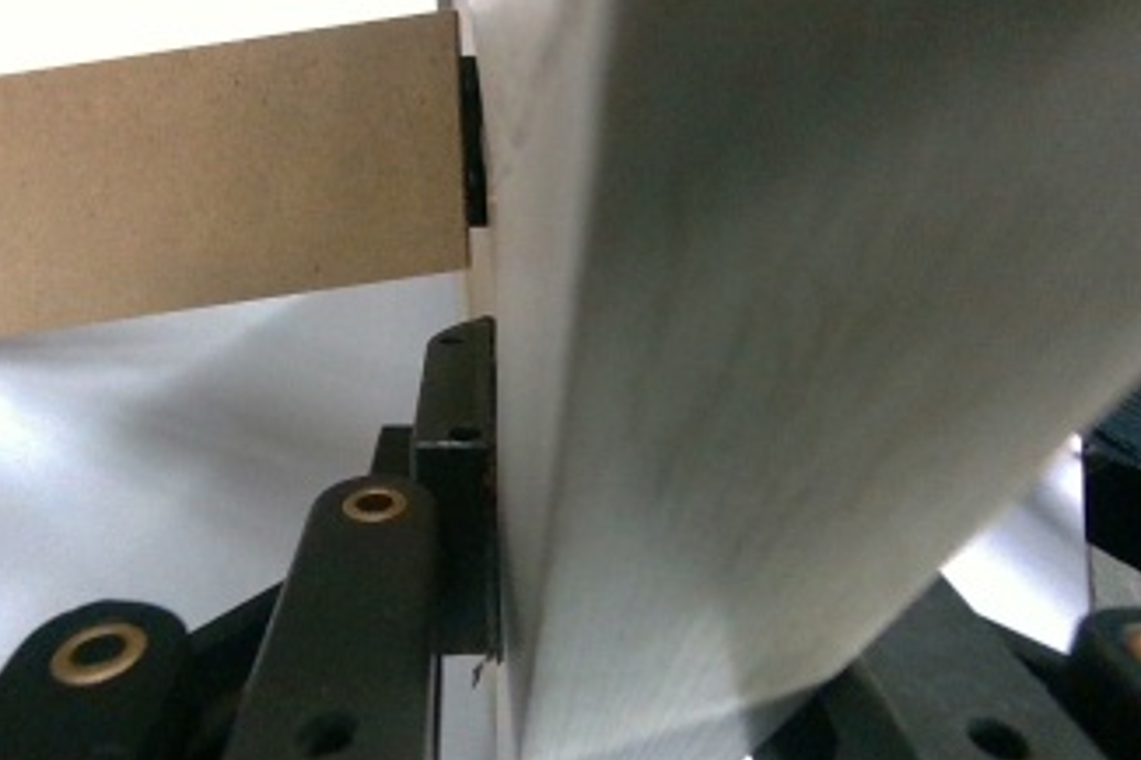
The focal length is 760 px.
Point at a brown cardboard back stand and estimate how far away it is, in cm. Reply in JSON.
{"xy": [124, 187], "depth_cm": 16.6}
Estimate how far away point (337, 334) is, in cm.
25.6
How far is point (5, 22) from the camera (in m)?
0.290
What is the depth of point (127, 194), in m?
0.167
